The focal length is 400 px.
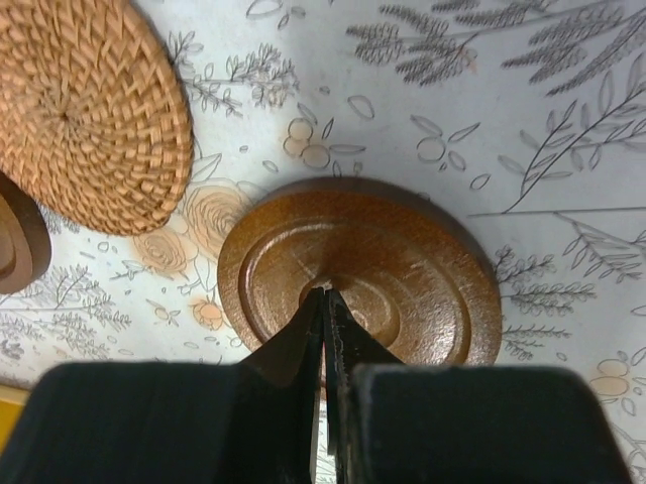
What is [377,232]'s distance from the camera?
129mm

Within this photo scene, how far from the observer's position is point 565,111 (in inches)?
4.02

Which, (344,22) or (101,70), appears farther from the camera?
(101,70)

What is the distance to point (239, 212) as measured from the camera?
15.2 centimetres

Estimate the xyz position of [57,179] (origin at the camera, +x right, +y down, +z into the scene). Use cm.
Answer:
(-11.3, -2.8, 16.4)

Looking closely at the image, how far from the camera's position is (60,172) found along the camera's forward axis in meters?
0.160

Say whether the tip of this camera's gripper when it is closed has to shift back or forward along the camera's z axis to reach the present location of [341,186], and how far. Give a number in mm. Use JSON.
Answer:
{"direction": "back", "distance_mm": 20}

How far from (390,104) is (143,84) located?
80 mm

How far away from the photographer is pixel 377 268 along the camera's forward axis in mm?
136

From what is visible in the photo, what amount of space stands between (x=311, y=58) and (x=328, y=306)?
2.88 inches

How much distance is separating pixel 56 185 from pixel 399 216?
0.144 metres

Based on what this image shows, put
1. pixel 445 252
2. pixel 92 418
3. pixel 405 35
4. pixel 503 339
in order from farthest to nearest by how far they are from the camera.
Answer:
pixel 503 339, pixel 445 252, pixel 405 35, pixel 92 418

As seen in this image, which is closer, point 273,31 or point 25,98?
point 273,31

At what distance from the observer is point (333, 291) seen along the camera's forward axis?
135 millimetres

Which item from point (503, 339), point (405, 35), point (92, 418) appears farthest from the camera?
point (503, 339)

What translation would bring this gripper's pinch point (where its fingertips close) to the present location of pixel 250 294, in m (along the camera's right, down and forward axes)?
(-0.031, 0.001, 0.014)

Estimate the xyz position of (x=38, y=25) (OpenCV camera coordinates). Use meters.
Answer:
(-0.094, -0.072, 0.128)

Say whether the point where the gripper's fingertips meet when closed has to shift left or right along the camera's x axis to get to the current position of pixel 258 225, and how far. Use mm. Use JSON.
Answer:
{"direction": "left", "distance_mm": 24}

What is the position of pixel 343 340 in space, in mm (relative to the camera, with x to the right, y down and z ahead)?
(4, 22, 92)

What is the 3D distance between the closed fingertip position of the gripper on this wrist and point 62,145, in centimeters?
11.8

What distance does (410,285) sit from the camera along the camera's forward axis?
135mm

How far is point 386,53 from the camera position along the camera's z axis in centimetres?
10.7

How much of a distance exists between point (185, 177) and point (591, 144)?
130 mm

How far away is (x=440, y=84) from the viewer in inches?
4.23

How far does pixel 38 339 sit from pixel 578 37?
323mm

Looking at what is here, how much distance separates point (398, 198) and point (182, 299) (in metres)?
0.122

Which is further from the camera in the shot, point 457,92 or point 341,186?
point 341,186
